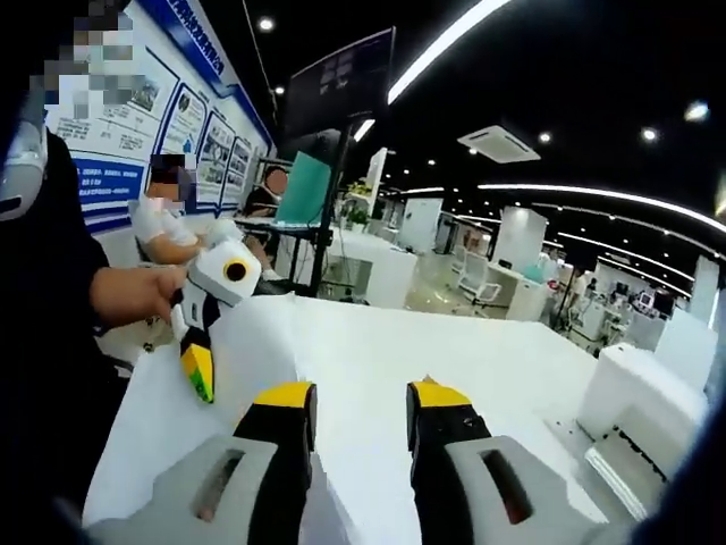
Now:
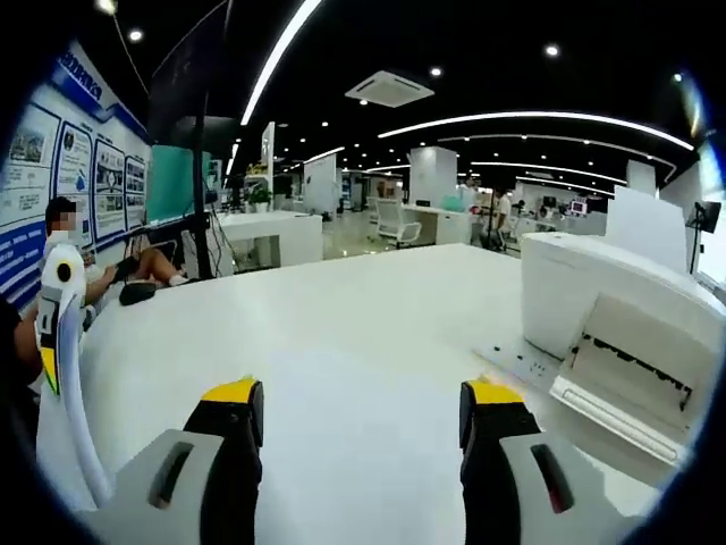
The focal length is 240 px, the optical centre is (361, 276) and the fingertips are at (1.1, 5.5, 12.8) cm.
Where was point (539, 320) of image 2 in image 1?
[591, 410]
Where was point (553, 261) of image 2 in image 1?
[613, 372]
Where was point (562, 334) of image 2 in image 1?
[600, 423]
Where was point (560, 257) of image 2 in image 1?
[618, 371]
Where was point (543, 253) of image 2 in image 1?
[608, 368]
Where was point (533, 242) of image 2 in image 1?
[605, 358]
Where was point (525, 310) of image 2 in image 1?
[583, 403]
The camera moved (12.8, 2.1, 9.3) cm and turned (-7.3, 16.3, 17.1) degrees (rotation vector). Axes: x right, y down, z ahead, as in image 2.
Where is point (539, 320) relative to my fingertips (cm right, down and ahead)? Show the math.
Same point in image 1: (591, 410)
Lens distortion: too large to triangulate
Depth by eye ~ 22.9 cm
Right of the camera ~ 21.7 cm
Down from the camera ~ 5.4 cm
From the fingertips = (right, down, depth) - fingertips = (21.7, 5.4, 22.9) - (1.1, 5.5, 12.8) = (20.6, -0.1, 10.1) cm
Is that point where the fingertips would close? no
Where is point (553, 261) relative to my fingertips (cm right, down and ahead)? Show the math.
Same point in image 1: (613, 372)
Lens distortion: too large to triangulate
Depth by eye ~ 18.1 cm
Right of the camera ~ 19.0 cm
Down from the camera ~ -1.4 cm
From the fingertips = (right, down, depth) - fingertips = (19.0, -1.4, 18.1) - (1.1, 5.5, 12.8) = (17.9, -6.9, 5.3) cm
Is that point where the fingertips would close? no
